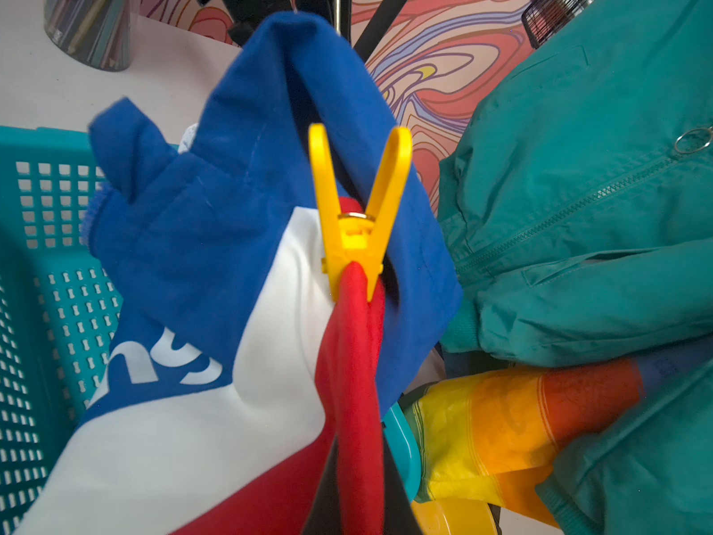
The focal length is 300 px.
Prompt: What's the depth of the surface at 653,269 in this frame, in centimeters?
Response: The surface at 653,269 sits about 16.9 cm away.

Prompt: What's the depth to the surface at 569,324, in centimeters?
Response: That's 19.6 cm.

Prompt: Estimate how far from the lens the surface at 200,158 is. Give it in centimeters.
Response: Somewhere near 13.4 cm.

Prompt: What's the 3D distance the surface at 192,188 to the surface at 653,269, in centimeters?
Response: Close to 24.8 cm.

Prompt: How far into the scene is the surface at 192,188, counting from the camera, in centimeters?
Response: Approximately 13.6 cm.

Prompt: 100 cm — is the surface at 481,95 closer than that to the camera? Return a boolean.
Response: true

